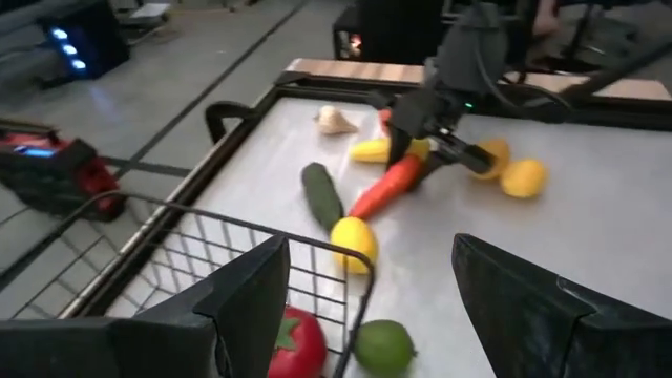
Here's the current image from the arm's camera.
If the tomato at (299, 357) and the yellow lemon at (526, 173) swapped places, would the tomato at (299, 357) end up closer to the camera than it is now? No.
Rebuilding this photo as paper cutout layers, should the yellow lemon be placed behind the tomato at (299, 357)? Yes.
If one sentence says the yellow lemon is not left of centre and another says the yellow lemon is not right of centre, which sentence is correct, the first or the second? The first.
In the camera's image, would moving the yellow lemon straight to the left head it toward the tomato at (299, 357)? Yes.
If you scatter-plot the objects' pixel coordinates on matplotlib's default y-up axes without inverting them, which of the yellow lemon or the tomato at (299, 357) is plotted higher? The tomato.
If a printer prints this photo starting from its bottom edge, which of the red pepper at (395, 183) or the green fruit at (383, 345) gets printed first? The green fruit.
